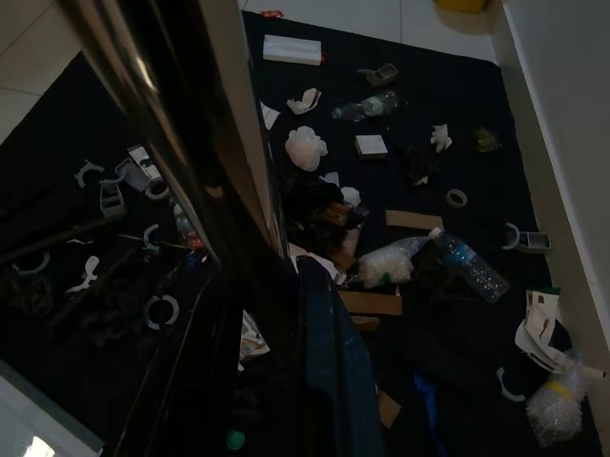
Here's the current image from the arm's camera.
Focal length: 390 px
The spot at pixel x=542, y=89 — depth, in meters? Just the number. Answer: 1.050
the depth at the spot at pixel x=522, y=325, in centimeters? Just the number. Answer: 76.5
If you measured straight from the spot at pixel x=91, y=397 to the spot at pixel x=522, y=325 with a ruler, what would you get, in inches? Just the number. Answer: 31.1
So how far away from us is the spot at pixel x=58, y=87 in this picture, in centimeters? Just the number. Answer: 93.0
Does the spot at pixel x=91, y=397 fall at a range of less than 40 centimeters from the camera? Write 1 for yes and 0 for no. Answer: 0
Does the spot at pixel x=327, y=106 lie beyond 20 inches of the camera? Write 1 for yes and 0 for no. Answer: 1
